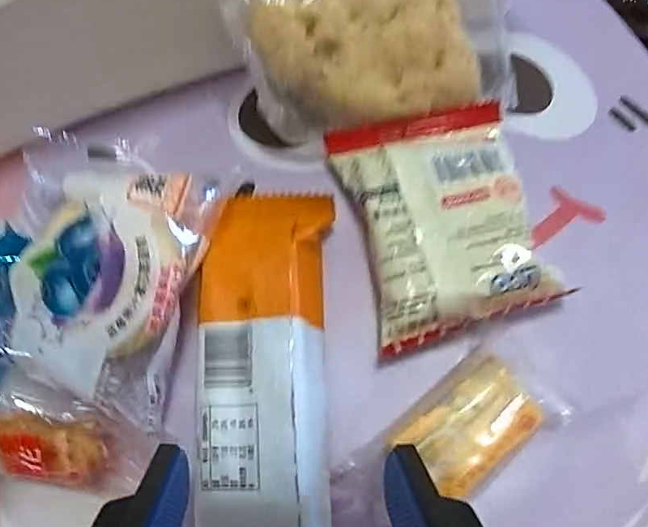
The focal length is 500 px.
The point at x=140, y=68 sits 186mm from the camera.
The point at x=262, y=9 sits 158mm from the camera.
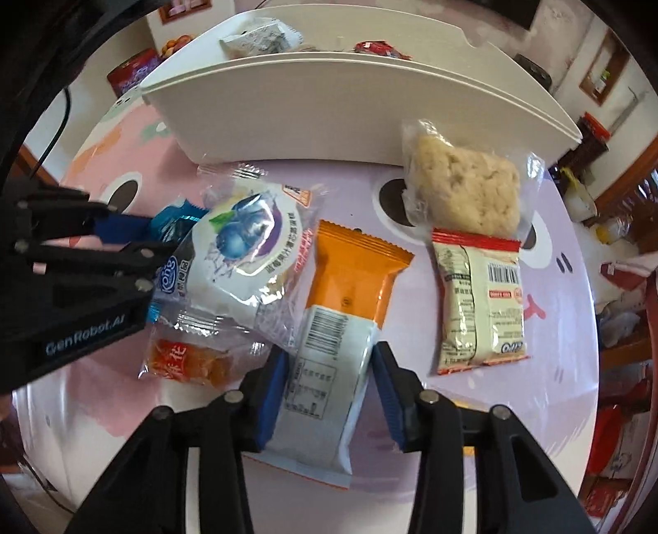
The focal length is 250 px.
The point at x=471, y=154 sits 121mm from the camera.
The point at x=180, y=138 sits 137mm from the camera.
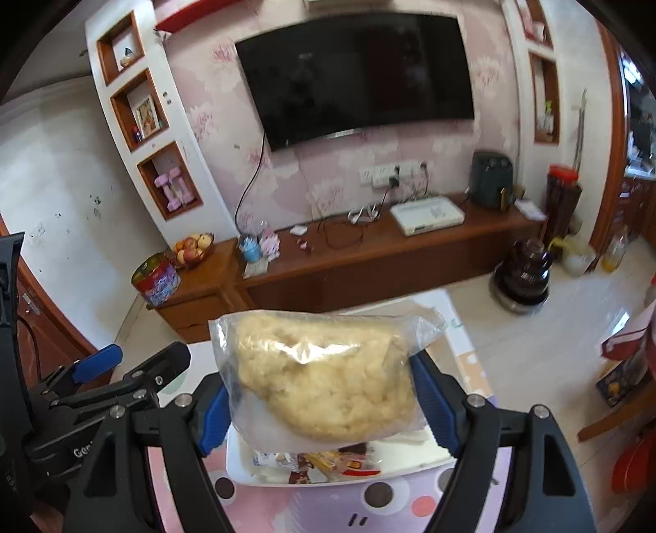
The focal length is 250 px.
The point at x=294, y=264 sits 1139mm from the camera.
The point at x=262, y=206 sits 1306mm from the camera.
